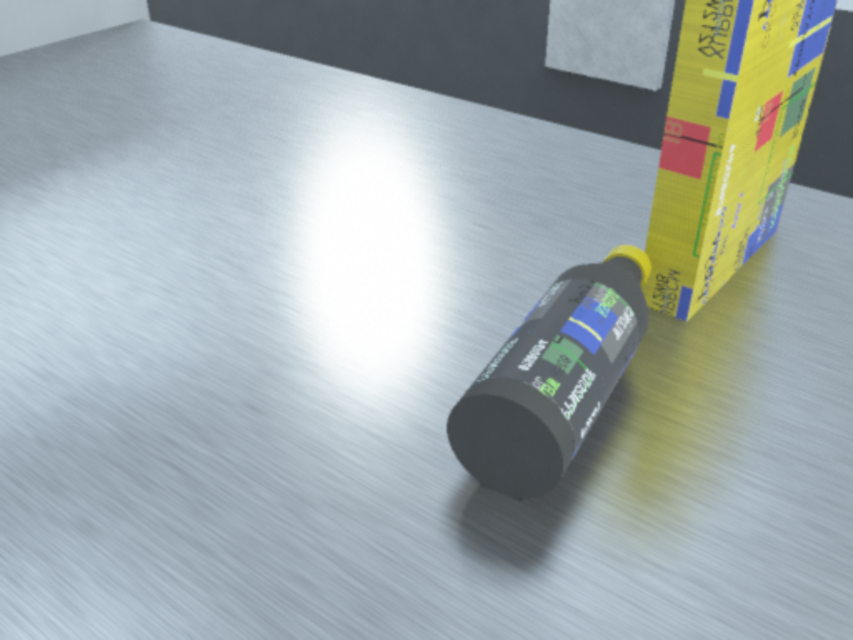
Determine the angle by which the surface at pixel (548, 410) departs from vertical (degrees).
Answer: About 53°.
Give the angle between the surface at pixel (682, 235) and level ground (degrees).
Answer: About 90°.
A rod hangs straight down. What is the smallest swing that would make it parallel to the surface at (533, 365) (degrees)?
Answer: About 87°.
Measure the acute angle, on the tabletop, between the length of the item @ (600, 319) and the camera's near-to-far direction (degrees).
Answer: About 29°.
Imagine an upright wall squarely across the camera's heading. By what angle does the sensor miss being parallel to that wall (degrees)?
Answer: About 34°.
